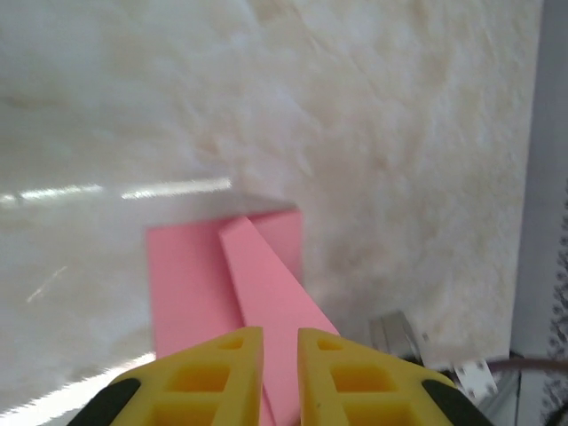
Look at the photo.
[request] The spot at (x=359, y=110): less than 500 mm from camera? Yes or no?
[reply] yes
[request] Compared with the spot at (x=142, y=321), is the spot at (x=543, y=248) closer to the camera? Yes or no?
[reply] no
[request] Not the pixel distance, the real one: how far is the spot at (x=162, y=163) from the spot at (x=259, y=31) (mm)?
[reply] ~89 mm
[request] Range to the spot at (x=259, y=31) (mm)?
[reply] ~184 mm
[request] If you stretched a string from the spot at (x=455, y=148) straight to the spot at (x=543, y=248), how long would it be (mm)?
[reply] ~370 mm
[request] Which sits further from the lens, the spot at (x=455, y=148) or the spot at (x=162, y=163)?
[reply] the spot at (x=455, y=148)
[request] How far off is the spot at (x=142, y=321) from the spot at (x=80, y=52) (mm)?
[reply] ~117 mm
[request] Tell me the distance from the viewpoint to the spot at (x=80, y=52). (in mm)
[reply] ~133 mm
